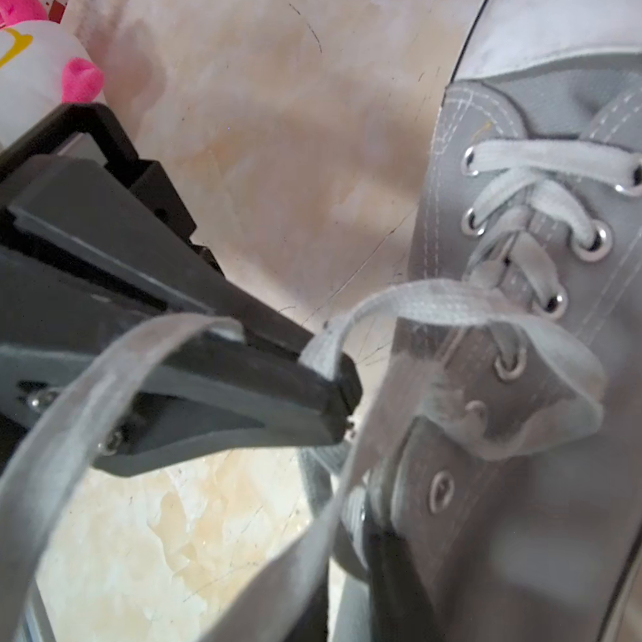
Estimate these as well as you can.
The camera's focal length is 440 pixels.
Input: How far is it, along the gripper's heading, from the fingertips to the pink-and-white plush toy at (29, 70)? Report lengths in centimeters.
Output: 25.9
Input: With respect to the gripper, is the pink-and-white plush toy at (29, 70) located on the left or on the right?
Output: left
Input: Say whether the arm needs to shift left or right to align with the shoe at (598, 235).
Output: right
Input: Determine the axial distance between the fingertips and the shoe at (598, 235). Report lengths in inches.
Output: 1.3
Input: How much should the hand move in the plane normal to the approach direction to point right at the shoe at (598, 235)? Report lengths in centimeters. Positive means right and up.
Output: 5.6, 6.0
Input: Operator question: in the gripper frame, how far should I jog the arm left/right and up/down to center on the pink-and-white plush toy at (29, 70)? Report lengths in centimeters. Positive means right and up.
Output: -20.8, 9.7
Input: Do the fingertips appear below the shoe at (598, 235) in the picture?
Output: yes
